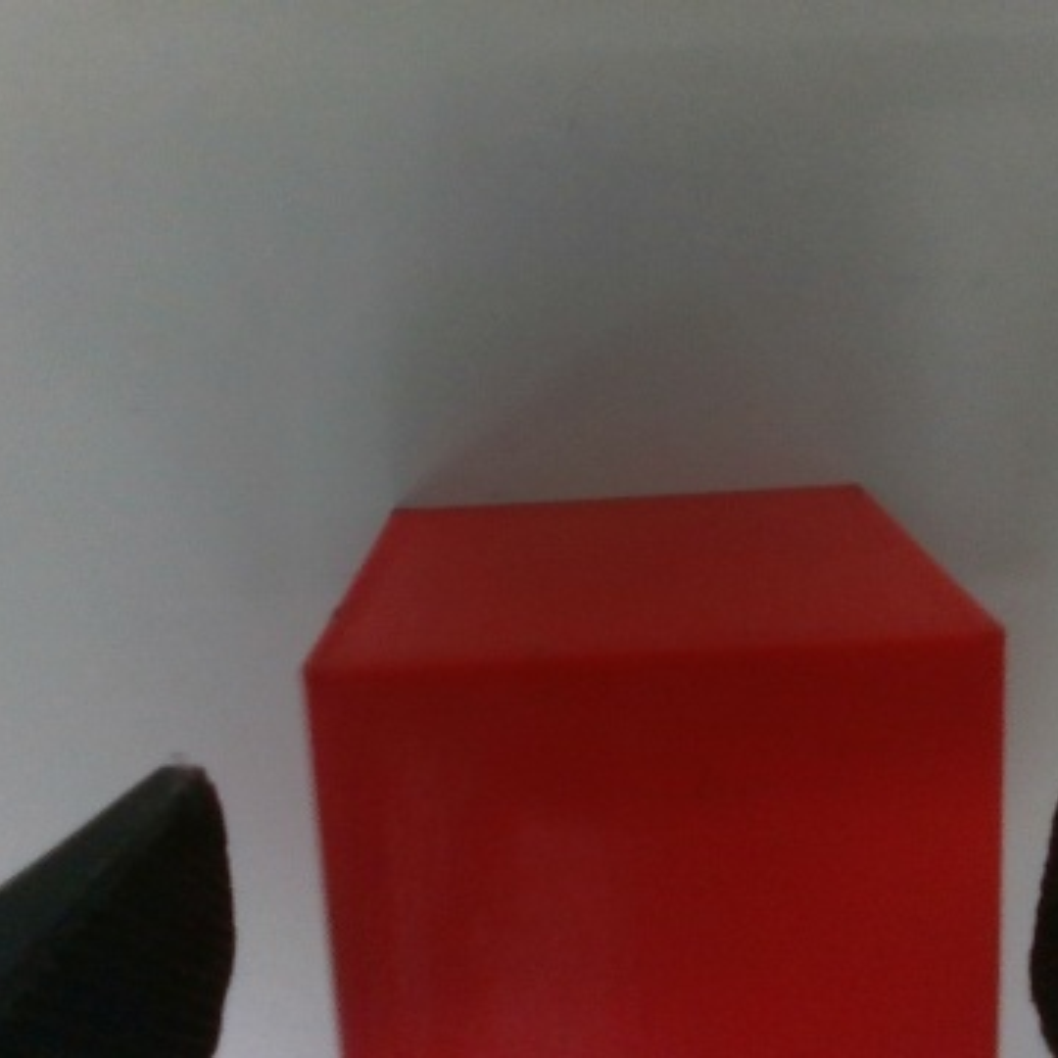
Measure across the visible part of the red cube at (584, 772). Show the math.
Real span ≈ 4.9 cm
Endpoints: (315, 772), (1000, 772)
Span in pixels = 1000 - 315 = 685 px
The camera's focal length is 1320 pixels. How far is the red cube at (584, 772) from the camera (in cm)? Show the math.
Distance = focal length × real span / span in pixels = 1320 × 4.9 / 685 = 9.4 cm
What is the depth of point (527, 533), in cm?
12.8
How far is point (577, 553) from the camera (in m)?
0.120
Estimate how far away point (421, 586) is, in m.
0.112
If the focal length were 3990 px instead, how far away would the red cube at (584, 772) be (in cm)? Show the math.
Distance = focal length × real span / span in pixels = 3990 × 4.9 / 685 = 28.5 cm
